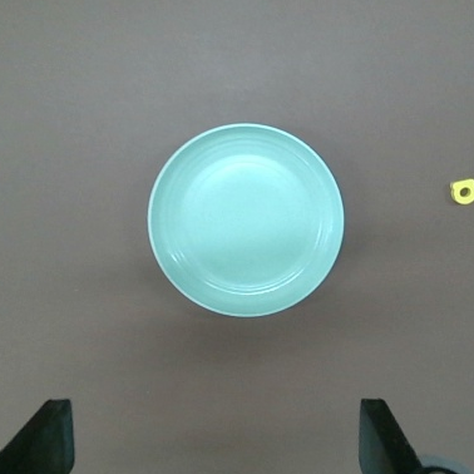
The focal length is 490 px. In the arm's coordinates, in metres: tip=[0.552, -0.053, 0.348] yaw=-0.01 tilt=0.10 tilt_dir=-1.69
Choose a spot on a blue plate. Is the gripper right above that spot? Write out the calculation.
Blue plate: at (246, 217)
Where the gripper would land: (241, 224)
Offset right in the image ≈ 0.005 m
Offset up in the image ≈ 0.006 m
Image right, in the arm's axes = (cos(yaw), sin(yaw)) = (cos(-0.01), sin(-0.01)) = (1.000, -0.010)
Image up, in the arm's axes = (-sin(yaw), cos(yaw)) = (0.010, 1.000)
Move = offset right × image right + offset up × image up = 0.005 × (1.000, -0.010) + 0.006 × (0.010, 1.000) = (0.005, 0.006) m
Target = tip + move = (0.552, -0.053) + (0.005, 0.006) = (0.557, -0.047) m
Length of the move = √(0.005² + 0.006²) = 0.008 m
Lined up (within 0.02 m)? 0.008 < 0.02, so yes
